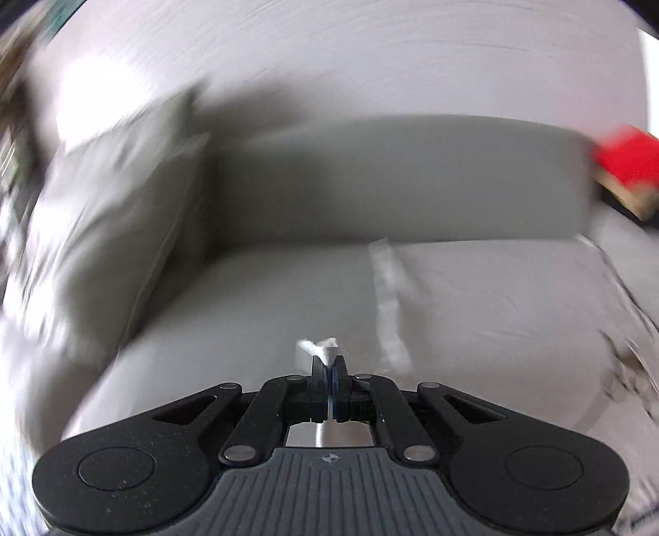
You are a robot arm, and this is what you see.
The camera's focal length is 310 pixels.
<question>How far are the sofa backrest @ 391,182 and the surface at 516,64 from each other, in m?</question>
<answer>0.457 m</answer>
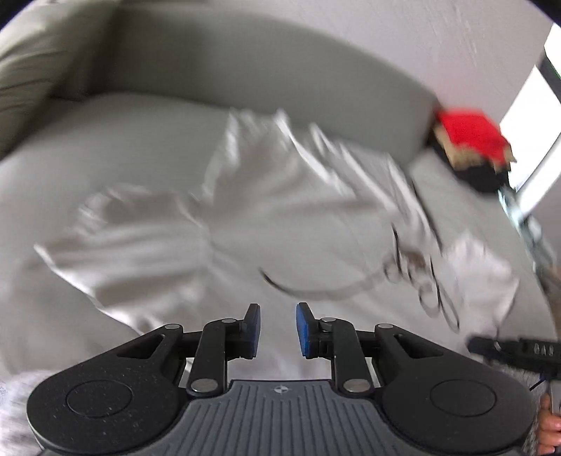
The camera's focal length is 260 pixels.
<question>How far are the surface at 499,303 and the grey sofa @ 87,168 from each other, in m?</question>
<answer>0.593 m</answer>
